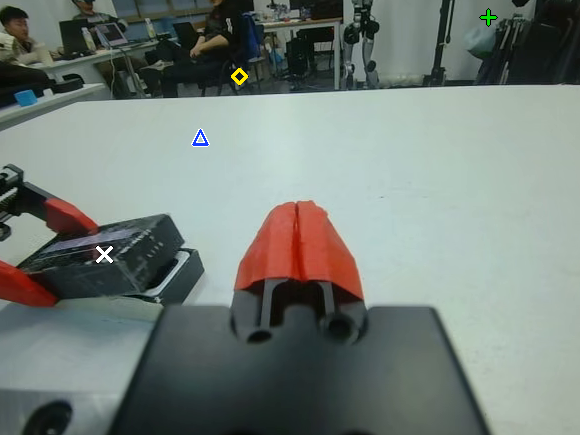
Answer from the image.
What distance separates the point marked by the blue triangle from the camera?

1.6 feet.

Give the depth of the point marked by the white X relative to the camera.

0.6 feet.

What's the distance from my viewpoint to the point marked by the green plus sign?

8.0 feet.

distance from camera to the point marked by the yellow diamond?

8.8 feet.

